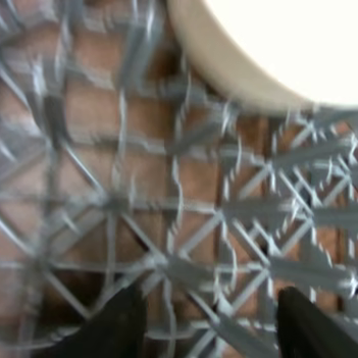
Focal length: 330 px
- Give me the side offset to the grey dish rack near (223, 235), measured from the fingertips. (in centimetres) A rough figure will do. Leave out the unit. Use signs: + is right.
= 1
- Estimate how far from the lens the grey dish rack near (223, 235) is. (in centimetres) A rough figure will do. Leave out the unit.
= 23
